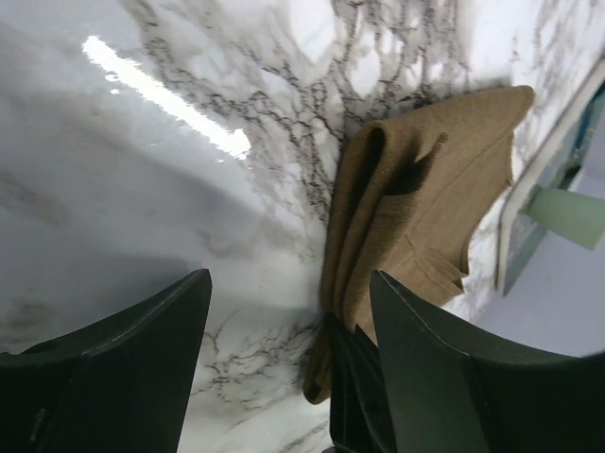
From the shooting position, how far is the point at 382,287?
126 millimetres

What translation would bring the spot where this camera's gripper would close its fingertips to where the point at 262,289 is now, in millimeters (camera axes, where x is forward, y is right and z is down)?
(46, -16, 12)

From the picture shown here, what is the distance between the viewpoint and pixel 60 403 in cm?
5.8

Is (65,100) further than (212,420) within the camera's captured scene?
No

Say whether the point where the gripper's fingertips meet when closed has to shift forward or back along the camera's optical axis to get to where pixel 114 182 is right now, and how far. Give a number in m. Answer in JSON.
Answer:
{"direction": "back", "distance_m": 0.035}

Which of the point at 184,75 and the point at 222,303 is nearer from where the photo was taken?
the point at 184,75

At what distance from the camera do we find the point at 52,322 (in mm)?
120

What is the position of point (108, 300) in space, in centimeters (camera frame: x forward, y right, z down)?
(13.2, -7.1, 2.5)

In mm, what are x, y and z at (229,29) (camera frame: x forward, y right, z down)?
(118, -24, -65)

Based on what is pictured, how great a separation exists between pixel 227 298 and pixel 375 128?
106mm

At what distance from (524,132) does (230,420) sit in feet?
1.36

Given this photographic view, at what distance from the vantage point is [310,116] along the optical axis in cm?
16.2

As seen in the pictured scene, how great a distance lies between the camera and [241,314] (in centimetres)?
19.2

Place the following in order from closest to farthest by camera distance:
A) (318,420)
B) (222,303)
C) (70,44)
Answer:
(70,44) < (222,303) < (318,420)

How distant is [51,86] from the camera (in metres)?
0.09

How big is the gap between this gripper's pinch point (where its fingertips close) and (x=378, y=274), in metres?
0.04

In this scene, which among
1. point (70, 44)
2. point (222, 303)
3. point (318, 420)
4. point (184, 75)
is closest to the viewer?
point (70, 44)

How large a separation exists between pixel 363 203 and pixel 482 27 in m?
0.15

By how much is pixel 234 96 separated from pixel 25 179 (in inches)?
2.71

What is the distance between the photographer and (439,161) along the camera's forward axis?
236 millimetres

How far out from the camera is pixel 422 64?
0.673ft

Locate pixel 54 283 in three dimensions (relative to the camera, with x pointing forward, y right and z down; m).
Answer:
(0.115, -0.079, 0.017)

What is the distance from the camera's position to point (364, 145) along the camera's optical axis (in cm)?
17.5

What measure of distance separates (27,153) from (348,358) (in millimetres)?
189

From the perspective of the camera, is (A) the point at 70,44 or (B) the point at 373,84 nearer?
(A) the point at 70,44

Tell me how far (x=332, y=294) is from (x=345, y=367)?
1.82 inches

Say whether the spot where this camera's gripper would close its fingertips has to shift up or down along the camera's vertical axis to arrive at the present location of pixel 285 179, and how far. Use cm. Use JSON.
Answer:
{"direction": "up", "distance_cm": 4.2}
